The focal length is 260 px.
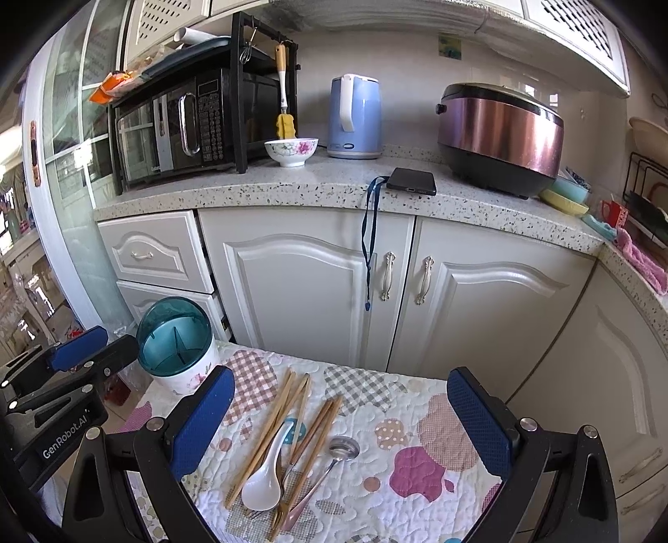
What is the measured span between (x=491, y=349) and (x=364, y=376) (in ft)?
1.219

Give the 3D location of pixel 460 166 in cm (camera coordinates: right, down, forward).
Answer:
(26.2, -27.5, 45.0)

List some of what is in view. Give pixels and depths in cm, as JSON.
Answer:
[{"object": "white spoon", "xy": [264, 480], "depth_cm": 24.7}, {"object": "metal spoon", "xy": [334, 455], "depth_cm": 29.3}]

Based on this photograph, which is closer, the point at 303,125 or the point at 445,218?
the point at 445,218

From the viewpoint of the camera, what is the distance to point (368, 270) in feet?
1.488

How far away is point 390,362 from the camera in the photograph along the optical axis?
64.0cm

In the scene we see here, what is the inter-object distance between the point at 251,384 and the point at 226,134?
50.5cm

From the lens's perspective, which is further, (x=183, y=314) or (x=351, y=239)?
(x=351, y=239)

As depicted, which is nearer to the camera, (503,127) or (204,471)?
(204,471)

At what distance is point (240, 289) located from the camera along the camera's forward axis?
0.585 meters

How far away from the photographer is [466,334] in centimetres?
53.4

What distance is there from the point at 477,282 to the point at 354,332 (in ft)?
0.968

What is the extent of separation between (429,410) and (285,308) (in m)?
0.384

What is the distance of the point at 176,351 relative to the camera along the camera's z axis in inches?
12.92

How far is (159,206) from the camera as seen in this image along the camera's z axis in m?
0.452

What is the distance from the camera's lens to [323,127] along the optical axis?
71.1cm

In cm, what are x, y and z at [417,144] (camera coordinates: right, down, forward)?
(25.7, -48.5, 69.0)

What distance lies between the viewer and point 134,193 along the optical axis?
519 mm
